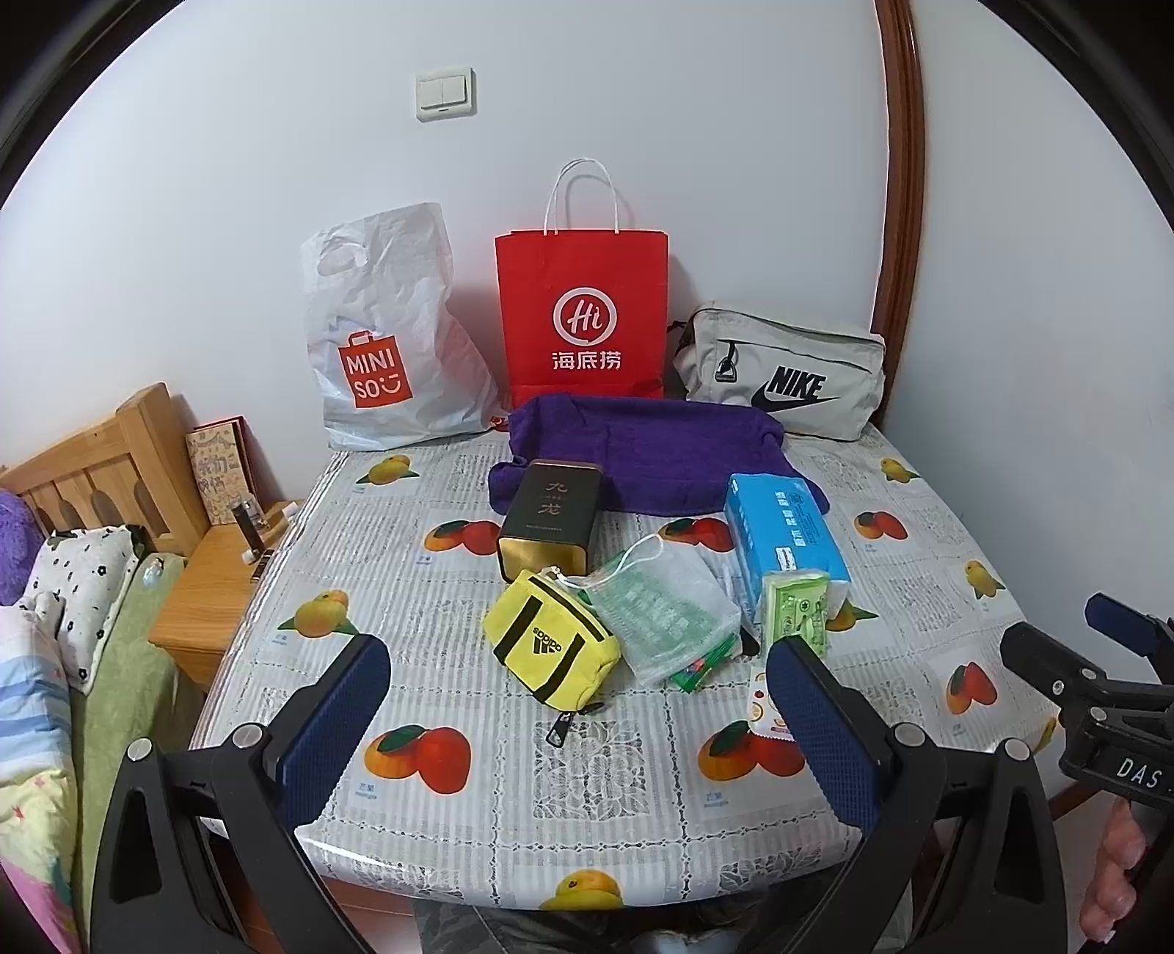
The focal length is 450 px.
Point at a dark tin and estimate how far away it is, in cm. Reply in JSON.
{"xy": [550, 514], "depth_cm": 39.5}
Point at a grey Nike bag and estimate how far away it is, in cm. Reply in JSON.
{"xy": [785, 375], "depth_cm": 59.4}
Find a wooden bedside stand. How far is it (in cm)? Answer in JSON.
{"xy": [213, 573], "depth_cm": 63.7}
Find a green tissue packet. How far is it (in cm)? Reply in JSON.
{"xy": [796, 610], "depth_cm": 31.2}
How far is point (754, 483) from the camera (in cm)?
43.9
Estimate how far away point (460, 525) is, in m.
0.48
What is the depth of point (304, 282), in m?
0.43
